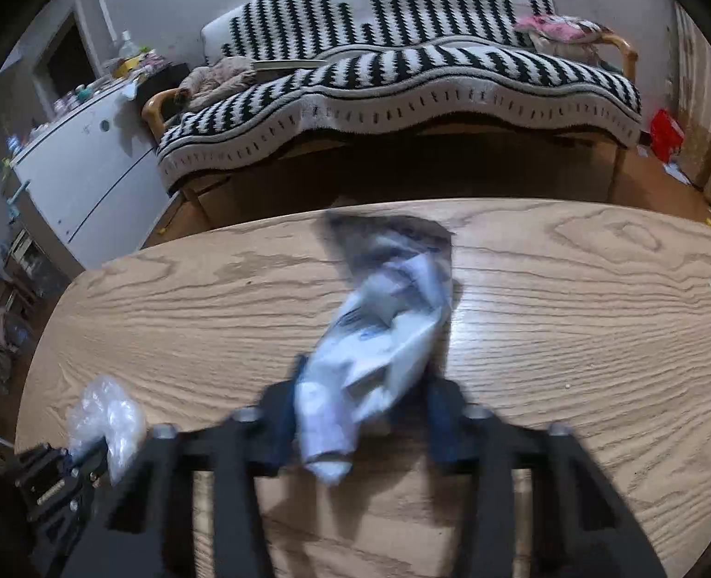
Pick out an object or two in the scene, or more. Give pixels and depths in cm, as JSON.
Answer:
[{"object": "crumpled blue-and-white wrapper", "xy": [383, 339], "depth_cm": 9.5}]

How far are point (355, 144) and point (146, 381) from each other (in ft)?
2.263

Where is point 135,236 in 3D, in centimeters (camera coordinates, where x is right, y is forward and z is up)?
(-107.4, 105.8, 25.5)

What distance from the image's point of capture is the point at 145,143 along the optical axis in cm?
105.4

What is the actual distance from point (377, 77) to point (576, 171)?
0.935 meters

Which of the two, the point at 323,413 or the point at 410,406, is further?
the point at 410,406

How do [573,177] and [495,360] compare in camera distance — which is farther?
[573,177]

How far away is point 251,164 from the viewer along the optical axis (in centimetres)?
73.3

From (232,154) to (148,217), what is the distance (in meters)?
0.831

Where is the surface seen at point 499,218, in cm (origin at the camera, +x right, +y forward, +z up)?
(9.7, 17.0, 4.8)

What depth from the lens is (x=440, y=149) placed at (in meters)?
0.810

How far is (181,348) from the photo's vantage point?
166 mm

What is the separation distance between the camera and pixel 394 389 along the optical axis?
0.086m

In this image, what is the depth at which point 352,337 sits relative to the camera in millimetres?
98

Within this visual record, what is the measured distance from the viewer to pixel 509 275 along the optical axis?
143 millimetres

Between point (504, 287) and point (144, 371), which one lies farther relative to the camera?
point (144, 371)

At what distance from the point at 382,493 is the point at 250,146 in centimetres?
82.3

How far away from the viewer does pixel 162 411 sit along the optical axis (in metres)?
0.138
